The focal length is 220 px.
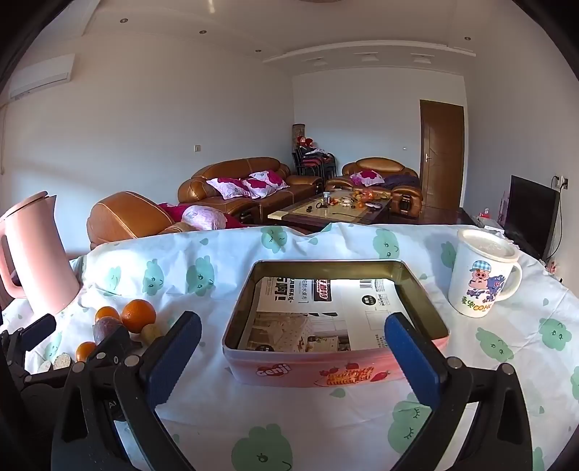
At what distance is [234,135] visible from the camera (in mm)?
2998

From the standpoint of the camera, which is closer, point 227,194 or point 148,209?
point 148,209

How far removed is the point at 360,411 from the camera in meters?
0.141

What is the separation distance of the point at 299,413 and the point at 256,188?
265.3 centimetres

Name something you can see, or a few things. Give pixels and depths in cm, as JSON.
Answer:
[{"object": "tin", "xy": [336, 372], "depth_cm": 15.9}]

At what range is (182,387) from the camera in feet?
0.521

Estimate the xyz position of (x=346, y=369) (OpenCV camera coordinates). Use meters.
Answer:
(0.044, 0.095, 0.156)

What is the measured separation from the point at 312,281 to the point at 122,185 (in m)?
2.441

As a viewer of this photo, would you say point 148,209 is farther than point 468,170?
No

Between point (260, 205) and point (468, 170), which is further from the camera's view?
point (468, 170)

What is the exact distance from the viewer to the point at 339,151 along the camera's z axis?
4.066 meters

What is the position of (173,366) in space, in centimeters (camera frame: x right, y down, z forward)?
(-4.8, 4.7, 7.1)

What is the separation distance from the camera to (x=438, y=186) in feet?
11.352

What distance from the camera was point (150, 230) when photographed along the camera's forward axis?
1012 millimetres

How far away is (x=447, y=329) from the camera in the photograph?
152mm

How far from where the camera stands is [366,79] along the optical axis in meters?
3.208

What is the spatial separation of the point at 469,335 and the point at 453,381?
22.7 cm

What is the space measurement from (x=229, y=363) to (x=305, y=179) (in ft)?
11.893
